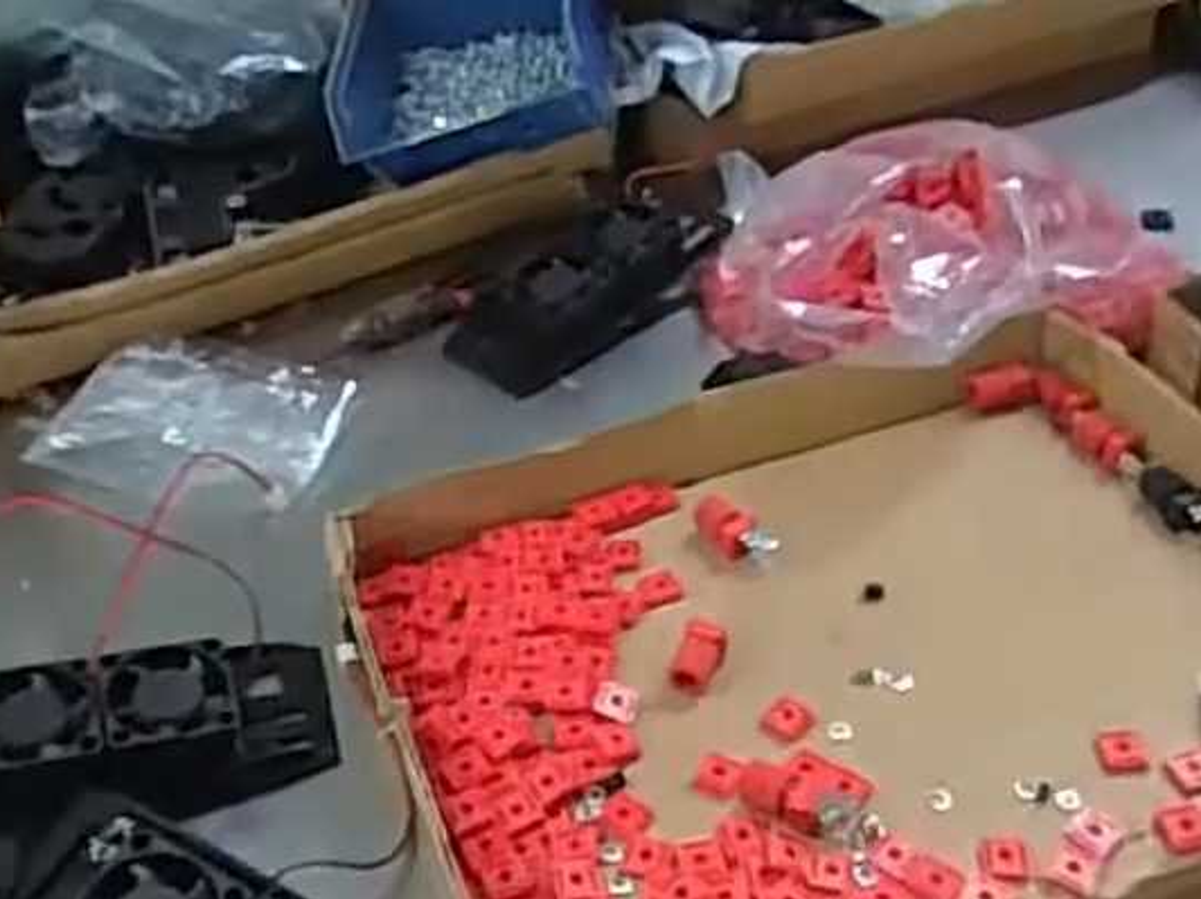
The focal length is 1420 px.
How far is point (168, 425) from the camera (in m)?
0.572
